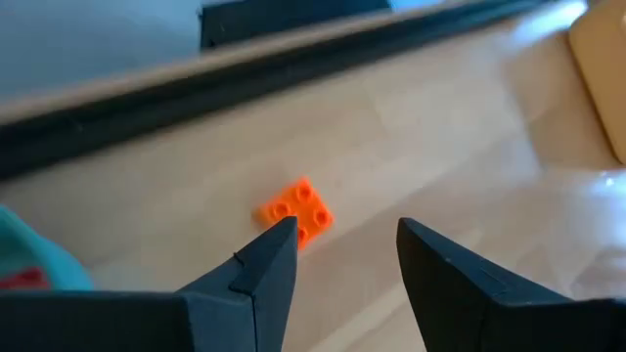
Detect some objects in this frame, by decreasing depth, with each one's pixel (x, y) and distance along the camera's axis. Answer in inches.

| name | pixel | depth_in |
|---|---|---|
| tan wooden object | [492, 139] | 11.3 |
| orange toy brick | [299, 199] | 7.1 |
| black plastic object | [45, 139] | 5.7 |
| red object | [33, 278] | 5.3 |

